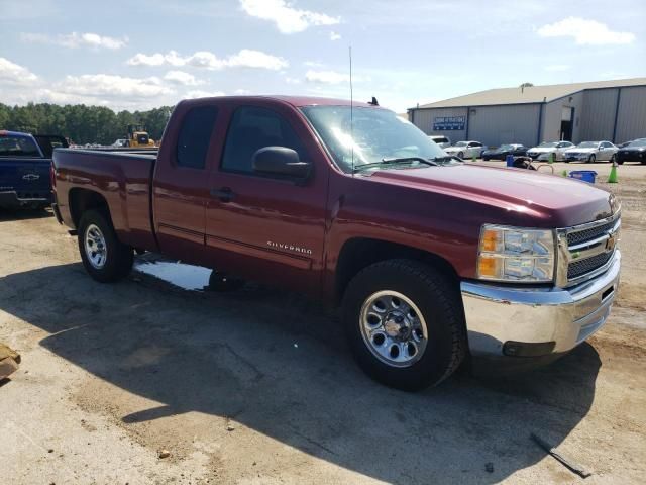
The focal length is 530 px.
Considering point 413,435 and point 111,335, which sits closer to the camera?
point 413,435

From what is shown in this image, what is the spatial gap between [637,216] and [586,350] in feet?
24.0

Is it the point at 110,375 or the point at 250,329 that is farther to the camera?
the point at 250,329

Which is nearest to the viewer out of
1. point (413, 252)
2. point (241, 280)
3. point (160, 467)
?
point (160, 467)

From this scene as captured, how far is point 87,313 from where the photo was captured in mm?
5039

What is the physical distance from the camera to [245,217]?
422 centimetres

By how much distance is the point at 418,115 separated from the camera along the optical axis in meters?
52.8

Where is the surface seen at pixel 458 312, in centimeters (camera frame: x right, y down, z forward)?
(84, 43, 328)

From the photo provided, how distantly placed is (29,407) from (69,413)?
0.95 feet

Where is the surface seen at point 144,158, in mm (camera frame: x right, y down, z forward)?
(-1726, -817, 5148)

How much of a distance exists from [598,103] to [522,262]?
2055 inches

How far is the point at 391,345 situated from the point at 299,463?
1091 millimetres

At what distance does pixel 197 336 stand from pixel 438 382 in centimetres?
211

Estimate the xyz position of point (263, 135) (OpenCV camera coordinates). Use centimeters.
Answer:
(-48, -86, 429)

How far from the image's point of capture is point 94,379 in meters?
3.75

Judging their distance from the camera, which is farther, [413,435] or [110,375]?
[110,375]

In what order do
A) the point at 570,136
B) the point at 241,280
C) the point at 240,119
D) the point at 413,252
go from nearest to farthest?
1. the point at 413,252
2. the point at 240,119
3. the point at 241,280
4. the point at 570,136

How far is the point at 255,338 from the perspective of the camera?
447cm

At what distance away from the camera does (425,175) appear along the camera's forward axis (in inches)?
146

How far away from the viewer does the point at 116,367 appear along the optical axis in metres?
3.94

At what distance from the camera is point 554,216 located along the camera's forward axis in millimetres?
3039

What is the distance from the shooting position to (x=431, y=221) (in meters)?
3.24

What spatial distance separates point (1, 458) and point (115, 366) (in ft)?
3.73
